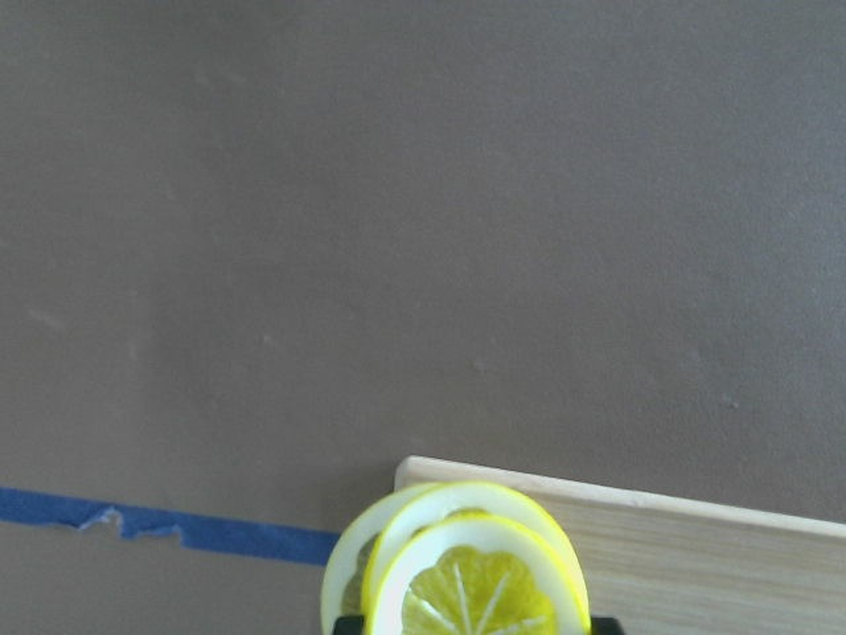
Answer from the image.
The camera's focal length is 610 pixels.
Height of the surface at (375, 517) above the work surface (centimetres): 3
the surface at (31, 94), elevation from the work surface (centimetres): 0
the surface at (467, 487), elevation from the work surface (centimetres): 4
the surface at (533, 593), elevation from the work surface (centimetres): 5
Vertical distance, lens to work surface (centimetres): 19
